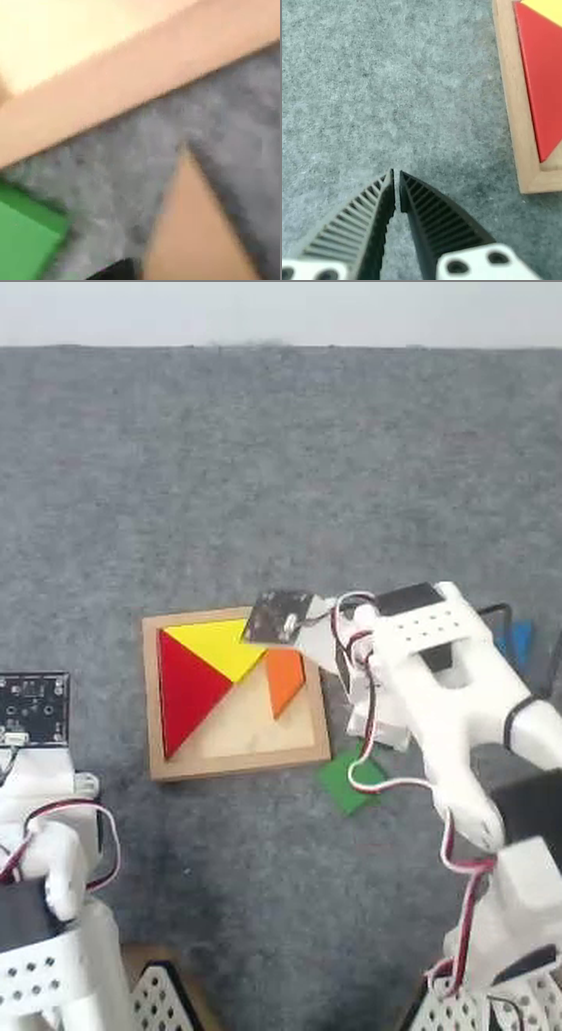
Query: Determine whether pixel (39, 132) is positioned at a distance of less than 0.05m from the camera. True or false?
Result: false
Query: What is the depth value of the tan triangle at pixel (202, 256), in m? Number only.
Result: 0.115
Query: What's the z-distance of pixel (90, 256) from the camera, in m? Number only.
Result: 0.122
Query: I need to know: is pixel (72, 90) nearer the camera than pixel (88, 242) is? True or false?
Result: true
Query: Estimate the camera's range to pixel (89, 34). I need it in m. Number only.
Result: 0.106
Query: I want to know how far the tan triangle at pixel (202, 256) is from pixel (12, 219). I need it in m. Number only.
Result: 0.041
